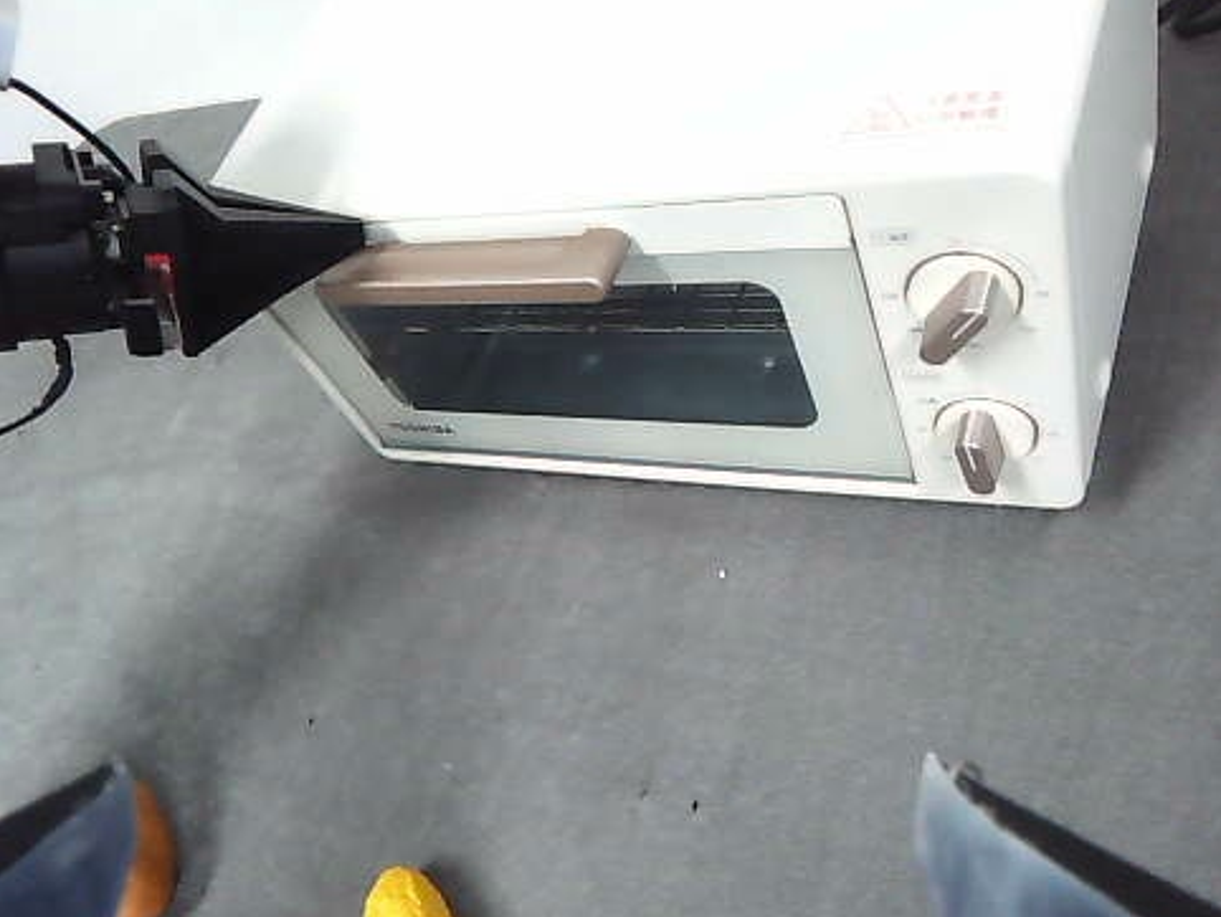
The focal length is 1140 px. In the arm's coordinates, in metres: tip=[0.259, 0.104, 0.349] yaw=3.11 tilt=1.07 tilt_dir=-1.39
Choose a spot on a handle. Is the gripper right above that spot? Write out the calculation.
Handle: pixel (558, 267)
Where the gripper would land: below the image
Offset right in the image: about -0.042 m
Offset up in the image: about 0.278 m
Image right, in the arm's axes = (cos(yaw), sin(yaw)) = (cos(3.11), sin(3.11)) = (-1.000, 0.032)
Image up, in the arm's axes = (-sin(yaw), cos(yaw)) = (-0.032, -1.000)
Move = offset right * image right + offset up * image up = -0.042 * (-1.000, 0.032) + 0.278 * (-0.032, -1.000) = (0.033, -0.279) m
Goal = tip + move = (0.259, 0.104) + (0.033, -0.279) = (0.292, -0.175) m
Distance to move = sqrt(0.033^2 + (-0.279)^2) = 0.281 m
Lined up (within 0.02 m)? 0.281 >= 0.02, so no
